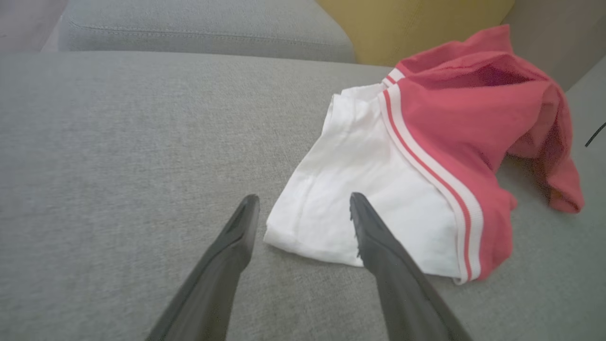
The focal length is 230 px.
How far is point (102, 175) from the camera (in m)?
0.127
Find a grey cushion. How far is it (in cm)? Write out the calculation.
Pixel: (278, 29)
Edges: (62, 20), (344, 31)
Size in the image = sqrt((344 - 62)^2 + (31 - 20)^2) = 282 px
Physical size: about 52.3 cm
Depth = focal length * physical size / size in the image = 230 * 52.3 / 282 = 42.7 cm
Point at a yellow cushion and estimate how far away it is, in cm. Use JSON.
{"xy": [392, 27], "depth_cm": 49.1}
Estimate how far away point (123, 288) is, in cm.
9.8
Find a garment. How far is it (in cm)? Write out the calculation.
Pixel: (470, 107)
Edges: (371, 86), (474, 279)
Size in the image = sqrt((474 - 371)^2 + (279 - 86)^2) = 219 px
Physical size: about 16.2 cm
Depth = focal length * physical size / size in the image = 230 * 16.2 / 219 = 17.0 cm
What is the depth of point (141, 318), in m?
0.094
